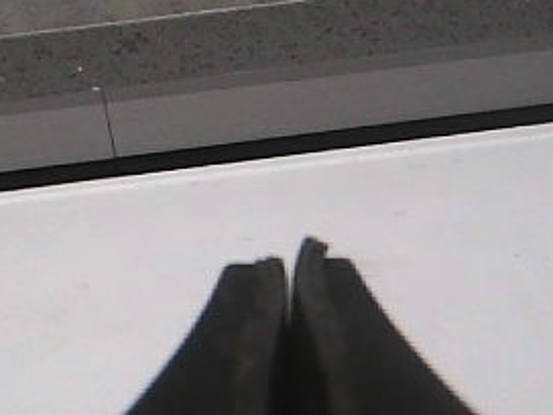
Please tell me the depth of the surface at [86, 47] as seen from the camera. Somewhere near 0.554 m.
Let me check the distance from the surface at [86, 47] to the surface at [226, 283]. I'd say 0.458 m.
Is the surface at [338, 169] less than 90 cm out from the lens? yes
